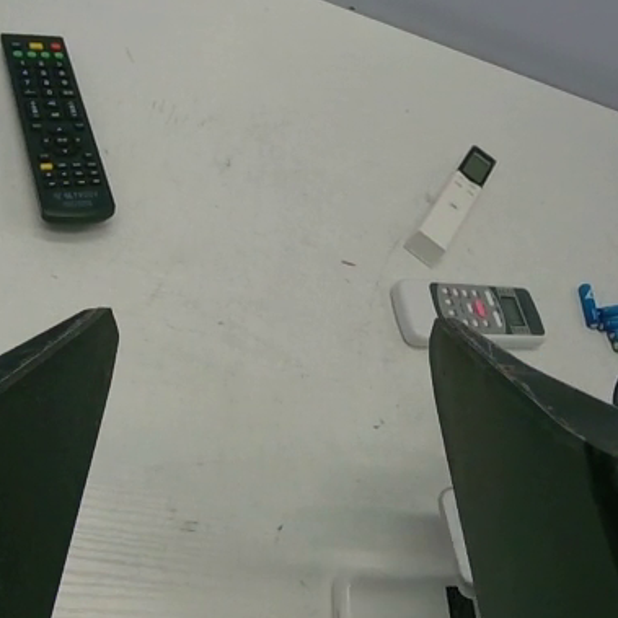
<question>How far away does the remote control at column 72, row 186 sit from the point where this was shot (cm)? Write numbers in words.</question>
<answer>Forty-two centimetres.</answer>
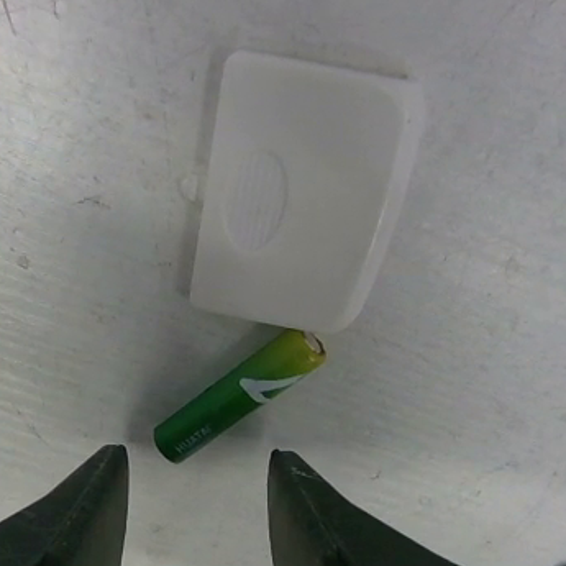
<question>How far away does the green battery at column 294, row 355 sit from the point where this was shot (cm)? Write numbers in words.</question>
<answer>Thirteen centimetres.</answer>
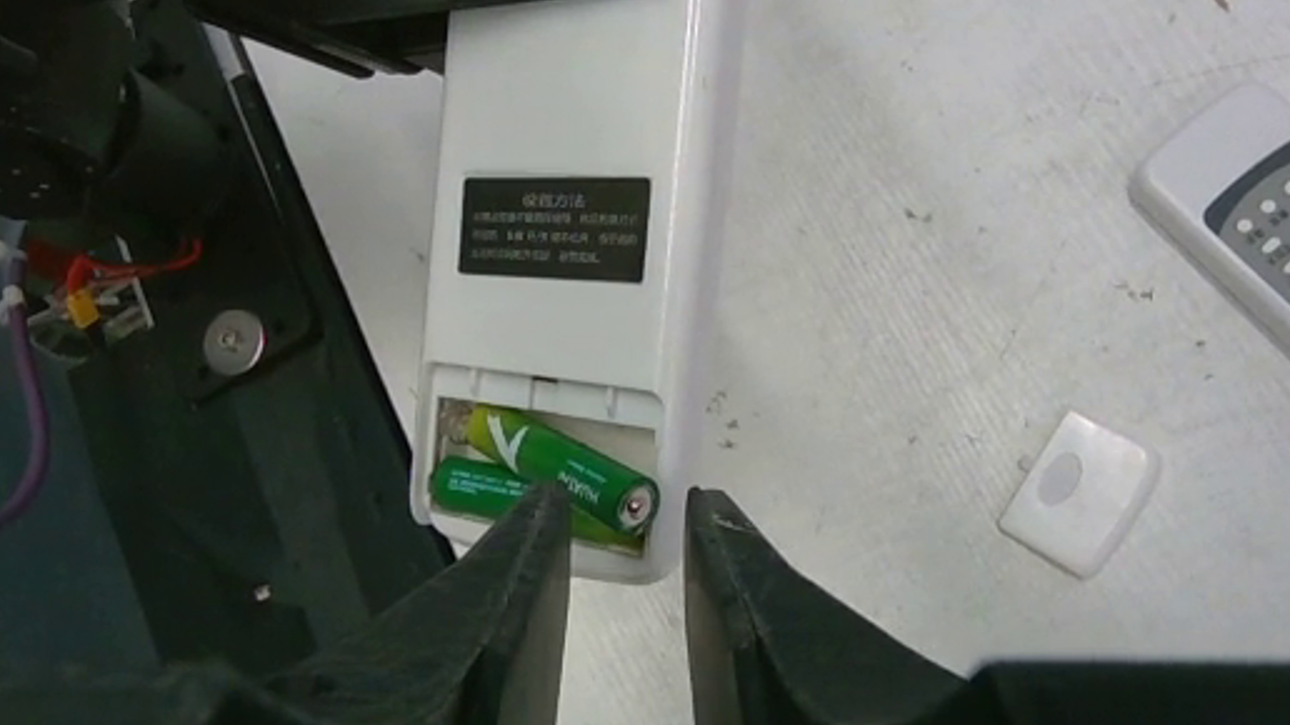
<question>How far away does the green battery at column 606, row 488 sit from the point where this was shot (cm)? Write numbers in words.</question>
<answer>Sixteen centimetres.</answer>
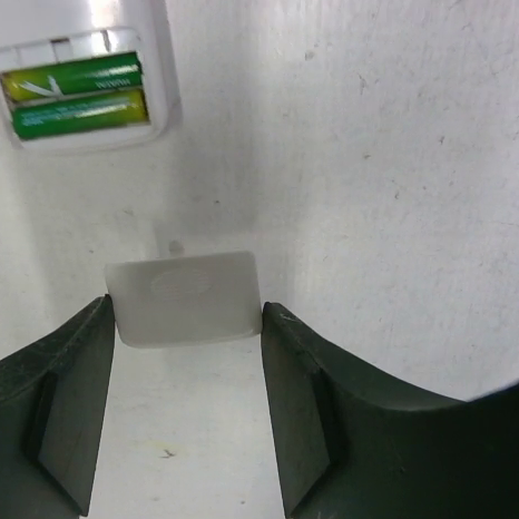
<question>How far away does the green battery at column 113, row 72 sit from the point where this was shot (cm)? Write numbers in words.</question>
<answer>Thirteen centimetres.</answer>
